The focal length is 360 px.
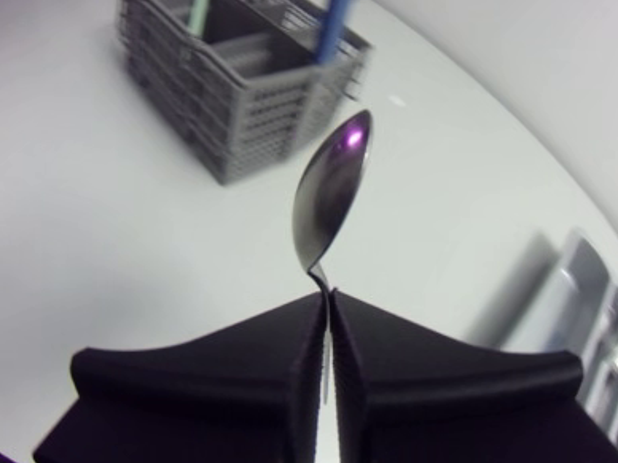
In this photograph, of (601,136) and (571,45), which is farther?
(601,136)

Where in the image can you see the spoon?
[330,198]

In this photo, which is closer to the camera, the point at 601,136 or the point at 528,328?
the point at 528,328

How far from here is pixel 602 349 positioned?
12.69 inches

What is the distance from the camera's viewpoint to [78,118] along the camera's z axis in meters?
0.299

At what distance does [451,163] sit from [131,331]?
40.0 centimetres

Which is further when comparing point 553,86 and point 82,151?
point 553,86

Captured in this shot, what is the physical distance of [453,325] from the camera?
12.09 inches

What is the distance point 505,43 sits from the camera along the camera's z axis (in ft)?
1.756

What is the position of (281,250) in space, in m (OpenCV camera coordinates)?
(-0.023, 0.016, 0.298)

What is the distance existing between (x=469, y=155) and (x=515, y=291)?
202 mm

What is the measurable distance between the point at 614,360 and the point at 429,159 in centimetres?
35.2

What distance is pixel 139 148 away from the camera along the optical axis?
0.305 meters

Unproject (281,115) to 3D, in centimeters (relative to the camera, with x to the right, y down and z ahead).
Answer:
(-2.2, -8.9, 26.7)

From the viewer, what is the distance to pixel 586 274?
14.45 inches

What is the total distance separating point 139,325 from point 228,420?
22.6 centimetres

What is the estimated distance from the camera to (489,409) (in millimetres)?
39

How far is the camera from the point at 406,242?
1.119 ft
